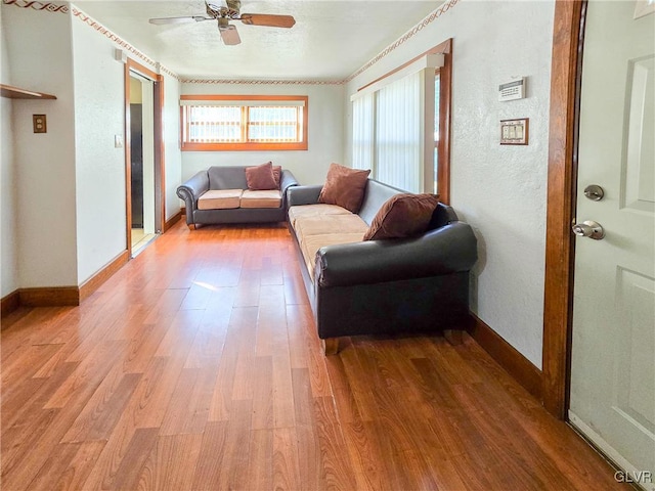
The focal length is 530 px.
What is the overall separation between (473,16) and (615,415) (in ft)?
7.48

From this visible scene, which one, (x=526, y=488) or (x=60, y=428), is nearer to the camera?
(x=526, y=488)

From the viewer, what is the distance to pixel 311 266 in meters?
3.26

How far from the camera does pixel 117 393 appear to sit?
7.89ft

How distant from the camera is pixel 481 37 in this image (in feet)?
9.63

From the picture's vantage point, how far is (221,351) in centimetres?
292

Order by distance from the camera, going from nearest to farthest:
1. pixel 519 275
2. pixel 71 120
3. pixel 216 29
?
pixel 519 275, pixel 71 120, pixel 216 29

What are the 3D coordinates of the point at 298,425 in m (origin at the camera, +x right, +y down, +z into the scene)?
(-0.12, 0.73, 2.14)

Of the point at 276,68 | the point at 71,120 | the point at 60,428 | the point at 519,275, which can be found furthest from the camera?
the point at 276,68

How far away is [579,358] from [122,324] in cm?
262

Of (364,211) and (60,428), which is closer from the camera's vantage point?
(60,428)

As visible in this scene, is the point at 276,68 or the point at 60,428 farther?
the point at 276,68

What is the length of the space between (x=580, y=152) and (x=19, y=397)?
8.41 feet

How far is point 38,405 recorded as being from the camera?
7.48ft

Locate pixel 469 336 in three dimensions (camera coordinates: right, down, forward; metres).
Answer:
(0.85, 0.54, 3.14)

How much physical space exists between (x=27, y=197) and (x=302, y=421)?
268 cm

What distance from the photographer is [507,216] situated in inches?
103

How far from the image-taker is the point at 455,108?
3.40 metres

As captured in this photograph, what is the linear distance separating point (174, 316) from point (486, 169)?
2.18 meters

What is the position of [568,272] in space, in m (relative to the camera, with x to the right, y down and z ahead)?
(0.94, 0.11, 2.05)

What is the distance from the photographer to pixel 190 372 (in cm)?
264

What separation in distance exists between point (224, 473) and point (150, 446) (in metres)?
0.35

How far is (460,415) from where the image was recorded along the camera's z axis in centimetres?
221
